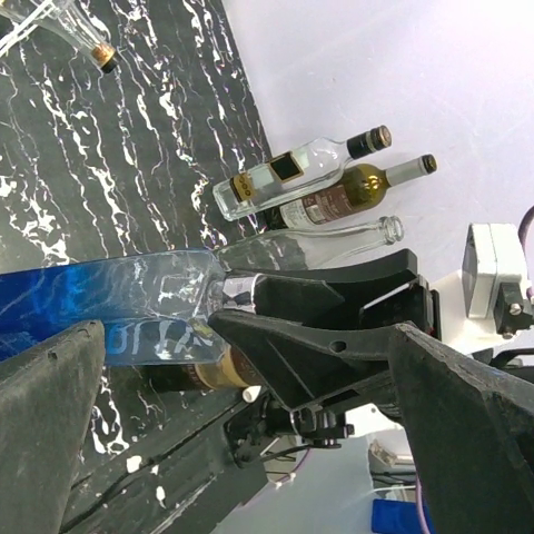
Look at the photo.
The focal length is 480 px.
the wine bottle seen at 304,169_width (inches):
2.5
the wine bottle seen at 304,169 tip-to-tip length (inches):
11.0
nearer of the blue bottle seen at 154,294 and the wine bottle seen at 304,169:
blue bottle
